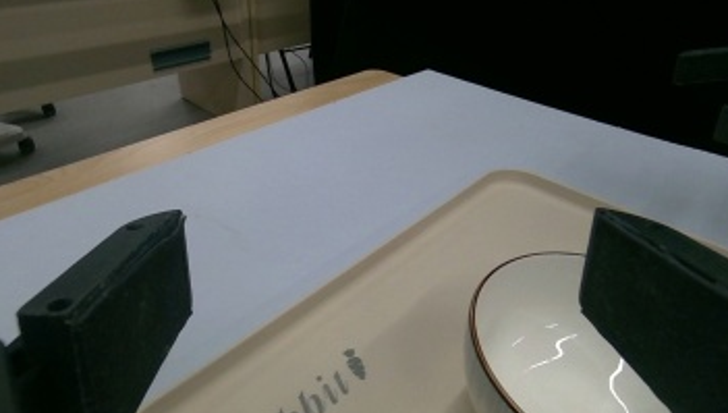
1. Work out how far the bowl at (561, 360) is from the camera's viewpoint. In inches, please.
approx. 9 in
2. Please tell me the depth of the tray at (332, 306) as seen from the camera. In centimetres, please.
approx. 28 cm
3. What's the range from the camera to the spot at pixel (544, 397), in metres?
approx. 0.24 m
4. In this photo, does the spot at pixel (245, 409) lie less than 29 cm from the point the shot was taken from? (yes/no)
yes
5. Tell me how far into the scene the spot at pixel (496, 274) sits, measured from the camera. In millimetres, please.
approx. 220 mm
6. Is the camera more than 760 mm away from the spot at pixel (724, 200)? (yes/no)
no
